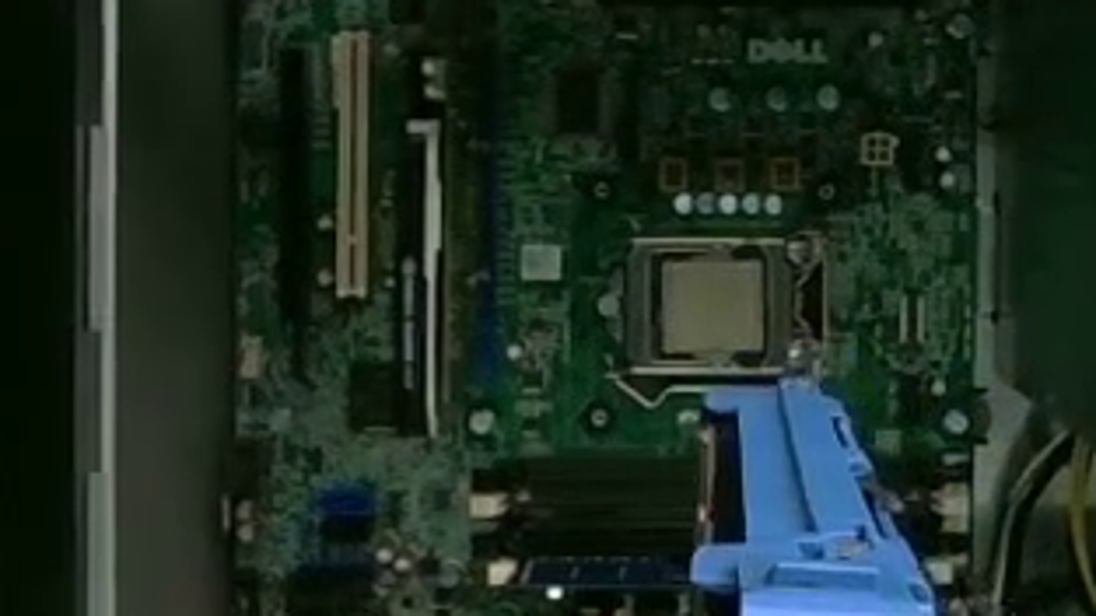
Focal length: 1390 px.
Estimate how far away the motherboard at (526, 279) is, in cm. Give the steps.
Actual size ≈ 24.3 cm
Endpoints: (239, 279), (978, 279)
Size in the image = 978 - 239 = 739 px
Depth = focal length × actual size / size in the image = 1390 × 24.3 / 739 = 45.7 cm
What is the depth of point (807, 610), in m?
0.127
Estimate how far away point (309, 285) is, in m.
0.452
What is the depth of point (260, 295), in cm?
45.3
